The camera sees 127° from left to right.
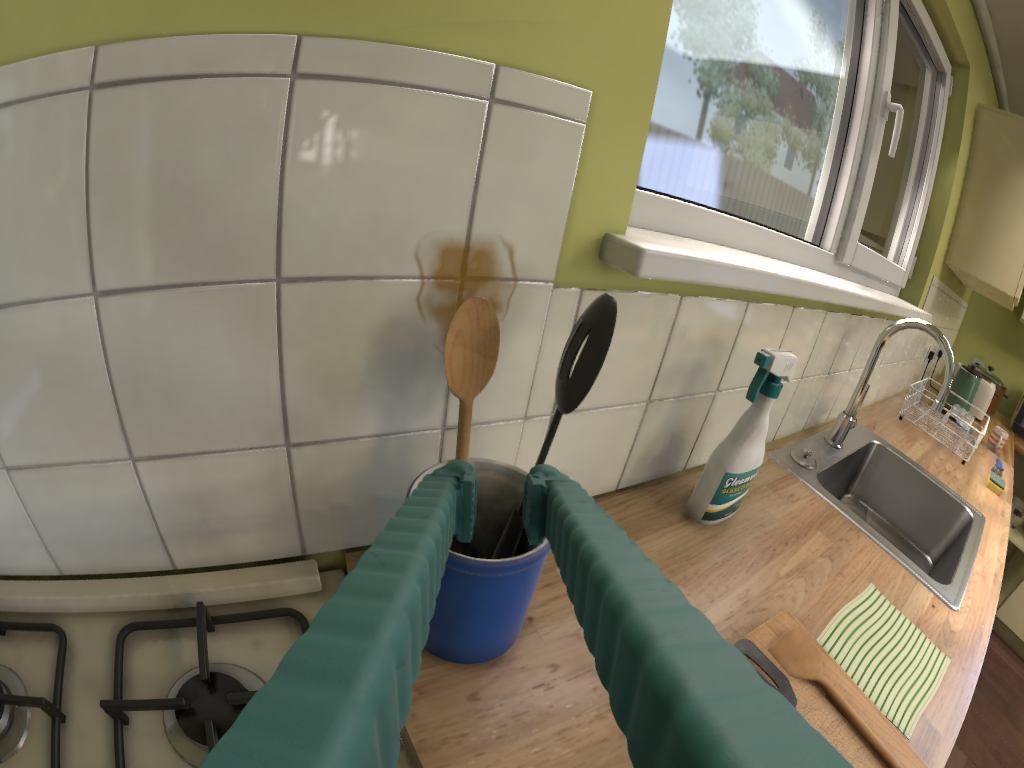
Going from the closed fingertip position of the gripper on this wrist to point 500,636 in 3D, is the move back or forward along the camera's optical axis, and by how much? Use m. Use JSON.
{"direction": "forward", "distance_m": 0.072}

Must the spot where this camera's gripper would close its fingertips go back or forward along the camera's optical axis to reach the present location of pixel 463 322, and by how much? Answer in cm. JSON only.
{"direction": "forward", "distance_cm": 5.4}

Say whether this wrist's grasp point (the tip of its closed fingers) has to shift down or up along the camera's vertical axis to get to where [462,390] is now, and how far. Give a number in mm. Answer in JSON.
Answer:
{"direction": "up", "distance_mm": 71}

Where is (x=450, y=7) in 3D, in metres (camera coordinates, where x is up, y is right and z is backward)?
(0.285, -0.047, -0.267)

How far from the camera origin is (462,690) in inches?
13.91

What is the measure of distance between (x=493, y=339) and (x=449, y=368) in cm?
4.3

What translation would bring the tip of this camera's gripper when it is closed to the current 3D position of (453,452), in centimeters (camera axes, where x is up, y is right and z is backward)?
(0.4, -5.3, -18.3)

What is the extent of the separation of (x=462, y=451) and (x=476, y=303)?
124 millimetres

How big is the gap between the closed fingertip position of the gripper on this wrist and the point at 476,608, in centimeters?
10.9

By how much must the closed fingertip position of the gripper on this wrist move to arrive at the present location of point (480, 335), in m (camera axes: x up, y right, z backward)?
(0.114, -0.017, -0.068)

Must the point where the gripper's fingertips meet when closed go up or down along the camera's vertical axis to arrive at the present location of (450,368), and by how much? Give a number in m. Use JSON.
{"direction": "up", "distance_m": 0.088}

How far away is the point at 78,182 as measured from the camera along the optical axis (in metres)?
0.20

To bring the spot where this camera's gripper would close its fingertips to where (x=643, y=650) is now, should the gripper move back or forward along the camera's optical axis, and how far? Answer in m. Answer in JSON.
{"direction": "back", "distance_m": 0.204}

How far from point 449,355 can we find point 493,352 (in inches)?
1.53

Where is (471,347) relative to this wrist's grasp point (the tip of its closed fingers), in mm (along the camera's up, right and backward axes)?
(104, -24, -68)

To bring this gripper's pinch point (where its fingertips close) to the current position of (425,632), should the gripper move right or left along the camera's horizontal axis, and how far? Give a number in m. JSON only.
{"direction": "left", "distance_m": 0.020}

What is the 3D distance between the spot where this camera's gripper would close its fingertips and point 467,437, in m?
0.10

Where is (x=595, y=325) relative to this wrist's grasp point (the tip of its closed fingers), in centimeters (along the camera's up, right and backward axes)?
(11.7, 6.6, -2.5)

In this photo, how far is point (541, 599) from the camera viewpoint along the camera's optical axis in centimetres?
46.5

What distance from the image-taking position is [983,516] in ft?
2.29
